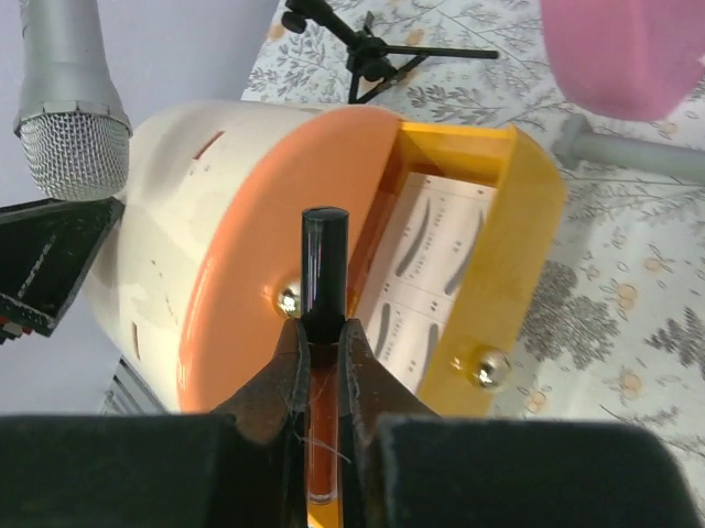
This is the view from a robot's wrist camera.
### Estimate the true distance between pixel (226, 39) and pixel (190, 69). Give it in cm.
7 centimeters

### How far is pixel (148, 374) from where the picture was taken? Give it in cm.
25 centimeters

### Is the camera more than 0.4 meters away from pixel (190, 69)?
yep

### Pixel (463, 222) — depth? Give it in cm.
28 centimeters

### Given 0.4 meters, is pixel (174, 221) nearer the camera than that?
yep

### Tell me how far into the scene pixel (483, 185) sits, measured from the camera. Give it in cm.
28 centimeters

